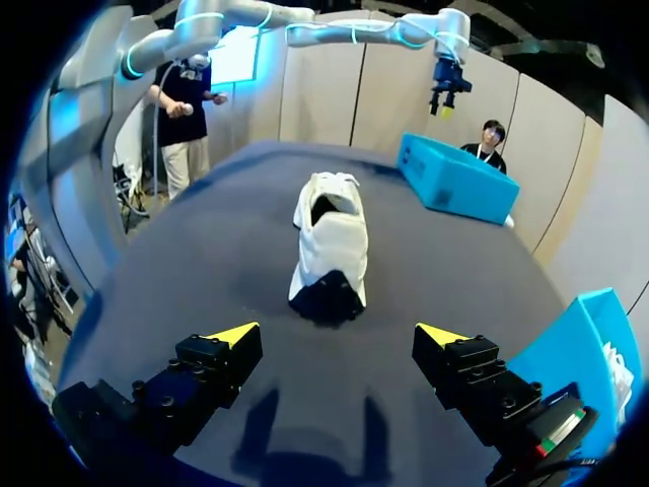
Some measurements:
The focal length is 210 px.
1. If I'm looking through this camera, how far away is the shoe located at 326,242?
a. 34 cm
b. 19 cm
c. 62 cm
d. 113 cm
b
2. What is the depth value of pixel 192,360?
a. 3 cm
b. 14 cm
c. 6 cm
c
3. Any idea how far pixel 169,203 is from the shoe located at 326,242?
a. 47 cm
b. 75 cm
a
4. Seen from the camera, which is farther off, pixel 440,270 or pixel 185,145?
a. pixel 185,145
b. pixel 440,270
a
